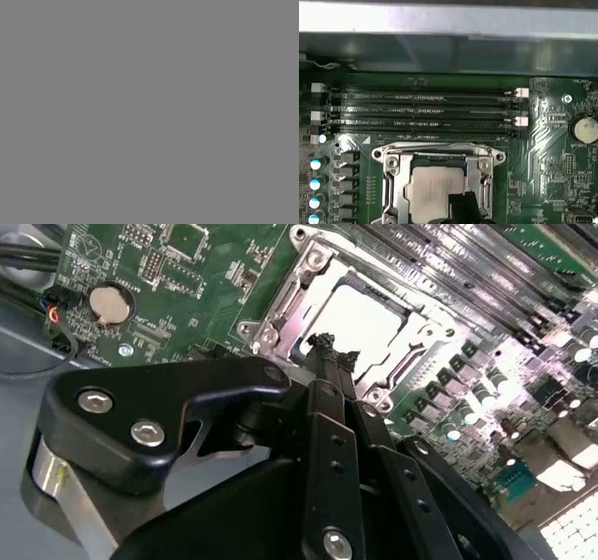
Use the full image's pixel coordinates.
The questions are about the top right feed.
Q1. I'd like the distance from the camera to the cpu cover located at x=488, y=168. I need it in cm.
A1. I'd estimate 20.4cm.

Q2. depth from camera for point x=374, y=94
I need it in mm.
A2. Approximately 206mm.

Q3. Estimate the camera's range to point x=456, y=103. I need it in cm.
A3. Roughly 20.7cm from the viewpoint.

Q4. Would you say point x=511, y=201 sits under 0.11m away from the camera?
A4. no

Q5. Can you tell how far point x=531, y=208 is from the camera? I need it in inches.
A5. Somewhere near 8.3in.

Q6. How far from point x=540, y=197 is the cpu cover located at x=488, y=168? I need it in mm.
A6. I'd say 48mm.

